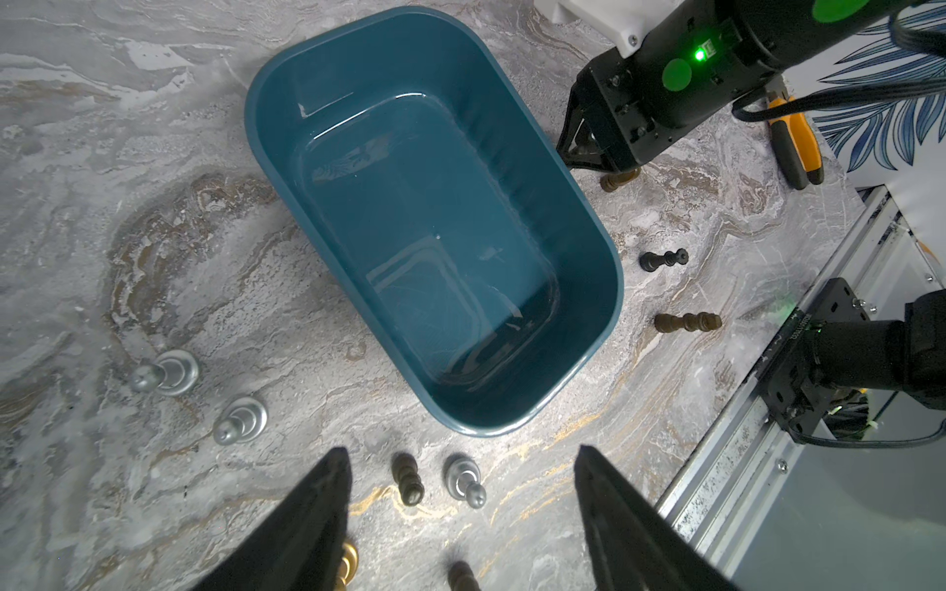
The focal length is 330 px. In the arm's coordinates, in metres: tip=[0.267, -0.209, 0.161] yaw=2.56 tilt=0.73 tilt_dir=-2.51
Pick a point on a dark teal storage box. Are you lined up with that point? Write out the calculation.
Dark teal storage box: at (419, 175)
Going straight down, the gripper lands at: (404, 400)
Offset right in the image ≈ 0.006 m
Offset up in the image ≈ 0.158 m
Image right, in the arm's axes = (cos(yaw), sin(yaw)) = (cos(2.56), sin(2.56)) = (-0.836, 0.549)
Image up, in the arm's axes = (-sin(yaw), cos(yaw)) = (-0.549, -0.836)
Move = offset right × image right + offset up × image up = 0.006 × (-0.836, 0.549) + 0.158 × (-0.549, -0.836) = (-0.092, -0.129) m
New position = tip + move = (0.267, -0.209) + (-0.092, -0.129) = (0.175, -0.338) m
Length of the move = √((-0.092)² + (-0.129)²) = 0.158 m
Lined up (within 0.02 m)? 0.158 ≥ 0.02, so no
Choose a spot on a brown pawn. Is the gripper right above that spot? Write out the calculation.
Brown pawn: at (704, 321)
Going straight down, the gripper lands at: (404, 400)
Offset right in the image ≈ 0.236 m
Offset up in the image ≈ 0.052 m
Image right, in the arm's axes = (cos(yaw), sin(yaw)) = (cos(2.56), sin(2.56)) = (-0.836, 0.549)
Image up, in the arm's axes = (-sin(yaw), cos(yaw)) = (-0.549, -0.836)
Move = offset right × image right + offset up × image up = 0.236 × (-0.836, 0.549) + 0.052 × (-0.549, -0.836) = (-0.226, 0.086) m
New position = tip + move = (0.267, -0.209) + (-0.226, 0.086) = (0.041, -0.123) m
Length of the move = √((-0.226)² + 0.086²) = 0.242 m
Lined up (within 0.02 m)? 0.242 ≥ 0.02, so no
